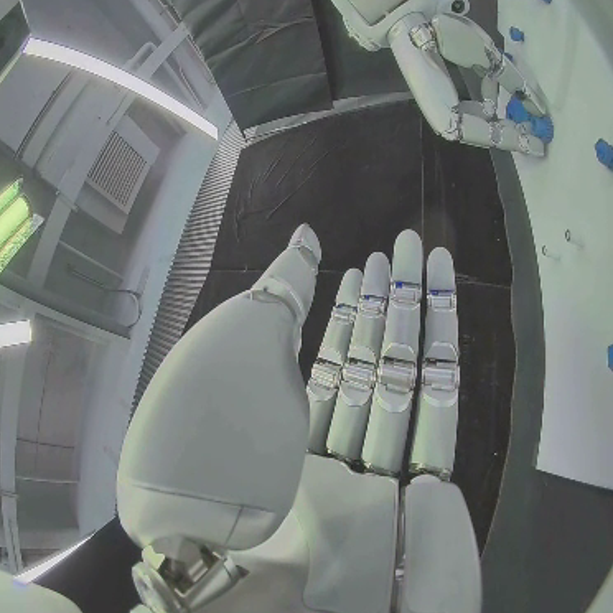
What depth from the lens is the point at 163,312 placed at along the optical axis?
4.757 feet

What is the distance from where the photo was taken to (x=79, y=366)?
126.7cm

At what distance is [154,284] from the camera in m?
1.609

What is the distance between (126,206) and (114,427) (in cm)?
163.8

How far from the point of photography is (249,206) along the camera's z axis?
1.196 meters

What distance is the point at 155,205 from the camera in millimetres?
1805

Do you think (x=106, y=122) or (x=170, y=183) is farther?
(x=170, y=183)

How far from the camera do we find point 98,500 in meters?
1.058

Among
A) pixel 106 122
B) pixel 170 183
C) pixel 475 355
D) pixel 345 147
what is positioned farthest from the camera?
pixel 170 183

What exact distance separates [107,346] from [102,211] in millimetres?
1005

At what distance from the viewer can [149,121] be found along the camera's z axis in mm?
1690

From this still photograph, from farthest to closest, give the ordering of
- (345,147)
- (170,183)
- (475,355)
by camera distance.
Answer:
(170,183), (345,147), (475,355)

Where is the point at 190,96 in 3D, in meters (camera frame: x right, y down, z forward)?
(-1.193, -1.862, 1.848)

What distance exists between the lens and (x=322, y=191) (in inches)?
38.00

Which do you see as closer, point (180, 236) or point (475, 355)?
point (475, 355)

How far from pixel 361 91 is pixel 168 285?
166.2 centimetres

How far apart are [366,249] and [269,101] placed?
3.205ft

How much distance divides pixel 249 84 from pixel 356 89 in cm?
59.7

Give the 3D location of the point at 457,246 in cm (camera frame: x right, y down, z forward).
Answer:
(49.1, -16.0, 64.0)

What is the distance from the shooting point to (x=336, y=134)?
1.038 meters

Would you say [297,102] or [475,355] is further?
[297,102]

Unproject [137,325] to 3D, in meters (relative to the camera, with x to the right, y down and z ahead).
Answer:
(-1.427, 0.112, 1.563)

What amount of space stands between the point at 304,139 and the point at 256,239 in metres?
0.546
